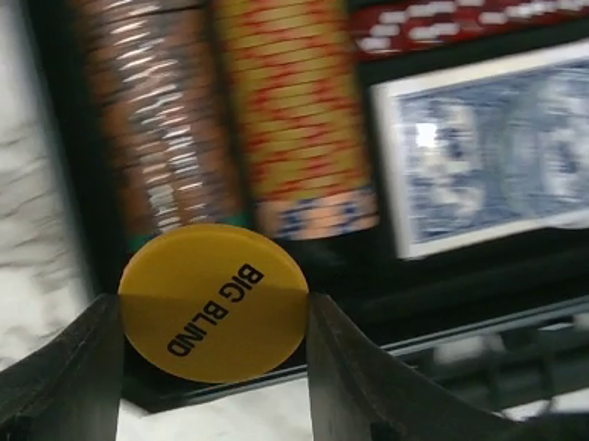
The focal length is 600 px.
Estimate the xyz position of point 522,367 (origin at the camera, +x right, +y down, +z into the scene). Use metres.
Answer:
(0.095, 0.061, 0.256)

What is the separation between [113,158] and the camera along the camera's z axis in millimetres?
190

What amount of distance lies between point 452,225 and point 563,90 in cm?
6.2

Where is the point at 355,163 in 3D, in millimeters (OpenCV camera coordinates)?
(20, -19, 203)

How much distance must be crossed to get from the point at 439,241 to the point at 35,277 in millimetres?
158

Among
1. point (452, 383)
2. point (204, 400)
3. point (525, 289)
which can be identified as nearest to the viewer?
point (204, 400)

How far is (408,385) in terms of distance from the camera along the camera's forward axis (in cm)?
8.9

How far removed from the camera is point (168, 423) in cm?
25.3

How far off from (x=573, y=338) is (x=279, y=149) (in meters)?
0.158

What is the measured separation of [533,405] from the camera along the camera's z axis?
264mm

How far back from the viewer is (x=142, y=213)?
0.192m

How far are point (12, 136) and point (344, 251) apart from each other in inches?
5.21

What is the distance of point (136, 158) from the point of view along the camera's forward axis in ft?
0.611

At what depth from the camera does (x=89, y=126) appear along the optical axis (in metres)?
0.187

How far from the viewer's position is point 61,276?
0.232 metres

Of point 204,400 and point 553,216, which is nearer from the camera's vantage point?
point 204,400

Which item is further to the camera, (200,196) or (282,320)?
(200,196)

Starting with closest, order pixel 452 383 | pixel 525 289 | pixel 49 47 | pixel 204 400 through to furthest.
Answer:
pixel 49 47, pixel 204 400, pixel 525 289, pixel 452 383

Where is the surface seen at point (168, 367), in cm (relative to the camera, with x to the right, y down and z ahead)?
(-3.1, 3.6, 14.6)

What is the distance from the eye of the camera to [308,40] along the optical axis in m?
0.187

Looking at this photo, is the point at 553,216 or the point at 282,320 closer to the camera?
the point at 282,320

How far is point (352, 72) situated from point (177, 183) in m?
0.068
